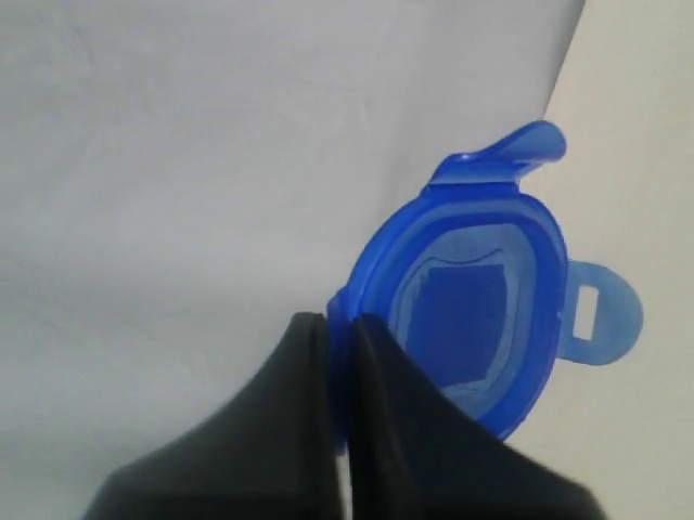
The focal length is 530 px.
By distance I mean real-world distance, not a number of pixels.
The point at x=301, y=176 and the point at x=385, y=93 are 97 mm apart.
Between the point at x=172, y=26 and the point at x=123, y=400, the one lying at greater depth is the point at x=123, y=400.
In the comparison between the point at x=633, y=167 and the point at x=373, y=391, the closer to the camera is the point at x=373, y=391.
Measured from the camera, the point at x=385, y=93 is 442 mm away.
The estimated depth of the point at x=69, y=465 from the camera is 456 mm.
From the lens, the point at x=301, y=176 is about 442 mm away.
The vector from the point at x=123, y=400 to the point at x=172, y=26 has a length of 303 mm.
